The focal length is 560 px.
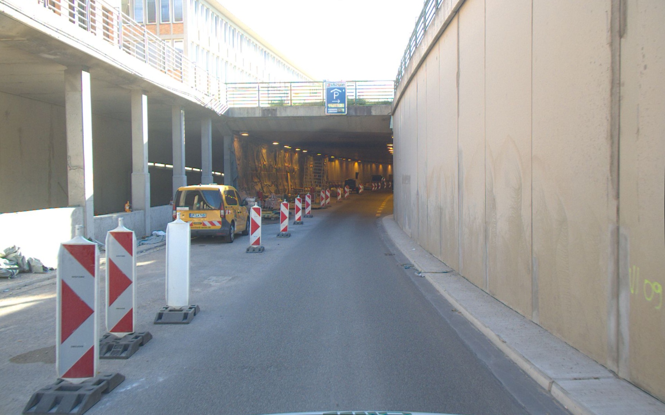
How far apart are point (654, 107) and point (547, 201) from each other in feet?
7.16

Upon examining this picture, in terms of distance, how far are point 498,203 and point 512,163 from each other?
32.5 inches

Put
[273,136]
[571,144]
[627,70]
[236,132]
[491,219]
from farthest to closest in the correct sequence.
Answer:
[273,136] > [236,132] > [491,219] > [571,144] > [627,70]

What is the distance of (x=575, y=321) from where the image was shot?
561 centimetres

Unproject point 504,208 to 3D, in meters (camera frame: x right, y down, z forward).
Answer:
(2.32, 0.05, 7.81)

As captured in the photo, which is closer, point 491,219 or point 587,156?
point 587,156

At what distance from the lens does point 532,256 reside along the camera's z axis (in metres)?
6.80

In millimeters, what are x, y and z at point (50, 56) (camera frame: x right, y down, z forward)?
(-6742, -3309, 13088)

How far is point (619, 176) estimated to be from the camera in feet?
15.3

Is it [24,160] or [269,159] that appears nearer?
[24,160]

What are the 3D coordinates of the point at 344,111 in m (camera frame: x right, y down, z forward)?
(0.35, -4.43, 28.12)

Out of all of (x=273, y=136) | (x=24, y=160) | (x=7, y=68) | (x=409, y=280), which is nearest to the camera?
(x=409, y=280)

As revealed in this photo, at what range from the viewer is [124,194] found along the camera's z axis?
28228mm

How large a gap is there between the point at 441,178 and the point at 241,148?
21818 millimetres

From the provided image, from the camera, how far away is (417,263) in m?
12.7

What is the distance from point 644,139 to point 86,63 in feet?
44.3

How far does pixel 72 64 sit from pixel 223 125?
15.4 m

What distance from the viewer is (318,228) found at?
23.6 meters

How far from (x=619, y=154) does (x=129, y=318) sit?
4.64 metres

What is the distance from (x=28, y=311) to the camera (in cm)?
753

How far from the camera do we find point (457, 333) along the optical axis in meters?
6.58

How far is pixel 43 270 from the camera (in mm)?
10723

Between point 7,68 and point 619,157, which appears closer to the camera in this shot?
point 619,157
